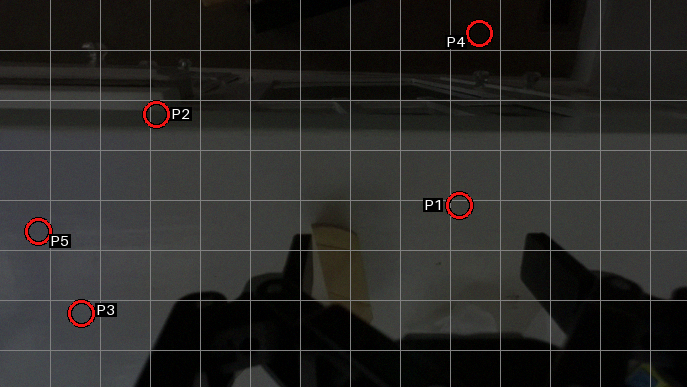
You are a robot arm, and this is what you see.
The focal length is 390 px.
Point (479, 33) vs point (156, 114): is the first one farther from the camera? Yes
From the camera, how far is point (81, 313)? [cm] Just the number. 22.8
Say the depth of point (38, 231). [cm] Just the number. 20.9
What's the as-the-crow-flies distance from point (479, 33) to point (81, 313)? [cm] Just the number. 131.9
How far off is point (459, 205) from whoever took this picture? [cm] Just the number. 23.5
